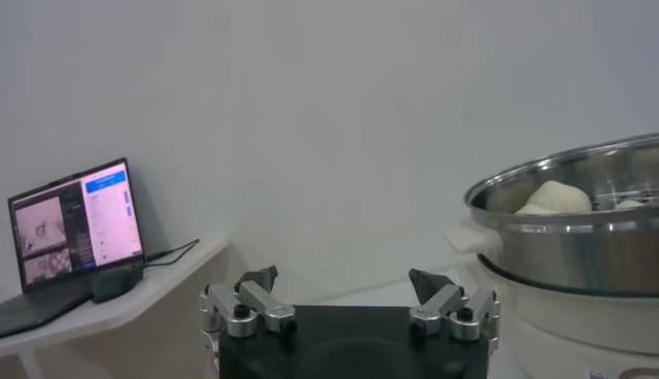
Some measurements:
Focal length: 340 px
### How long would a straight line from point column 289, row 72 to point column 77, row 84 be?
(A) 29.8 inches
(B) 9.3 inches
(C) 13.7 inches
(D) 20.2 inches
D

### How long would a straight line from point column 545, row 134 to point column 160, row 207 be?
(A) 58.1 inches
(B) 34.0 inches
B

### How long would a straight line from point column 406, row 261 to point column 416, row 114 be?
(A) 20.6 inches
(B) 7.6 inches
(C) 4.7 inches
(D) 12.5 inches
D

